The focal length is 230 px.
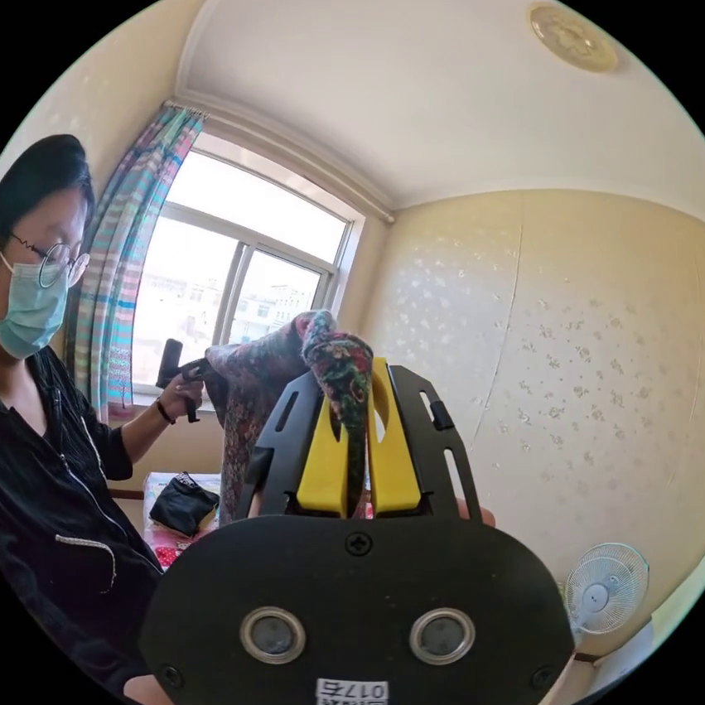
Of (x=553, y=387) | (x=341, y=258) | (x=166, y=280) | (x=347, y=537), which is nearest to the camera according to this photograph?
(x=347, y=537)

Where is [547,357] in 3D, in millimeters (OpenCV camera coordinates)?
(990, 13, 926)

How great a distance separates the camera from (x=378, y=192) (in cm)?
177.9

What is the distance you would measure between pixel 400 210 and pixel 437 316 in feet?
3.835

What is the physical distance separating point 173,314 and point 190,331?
0.563 feet

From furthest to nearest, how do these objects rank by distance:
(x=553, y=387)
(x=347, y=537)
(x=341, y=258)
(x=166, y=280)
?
(x=341, y=258), (x=166, y=280), (x=553, y=387), (x=347, y=537)

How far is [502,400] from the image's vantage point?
107.8cm

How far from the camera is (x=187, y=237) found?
3.974 ft

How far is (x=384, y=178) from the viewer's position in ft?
5.253

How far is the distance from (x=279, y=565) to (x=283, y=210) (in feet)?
6.701

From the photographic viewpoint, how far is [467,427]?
3.945 feet

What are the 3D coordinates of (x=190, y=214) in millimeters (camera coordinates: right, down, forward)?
(-1075, -930, 1166)

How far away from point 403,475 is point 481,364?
135.8cm

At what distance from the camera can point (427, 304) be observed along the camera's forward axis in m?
1.566

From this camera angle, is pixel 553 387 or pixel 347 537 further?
pixel 553 387

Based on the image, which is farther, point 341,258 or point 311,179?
point 341,258

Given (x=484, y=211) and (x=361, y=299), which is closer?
(x=484, y=211)

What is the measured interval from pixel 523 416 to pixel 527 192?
1.423 meters

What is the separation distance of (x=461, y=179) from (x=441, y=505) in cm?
196.7

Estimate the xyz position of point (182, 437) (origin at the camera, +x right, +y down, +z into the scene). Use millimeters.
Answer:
(-1167, 565, 1266)

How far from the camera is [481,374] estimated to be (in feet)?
3.931

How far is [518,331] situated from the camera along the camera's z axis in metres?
1.068

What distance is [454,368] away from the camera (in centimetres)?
133.9
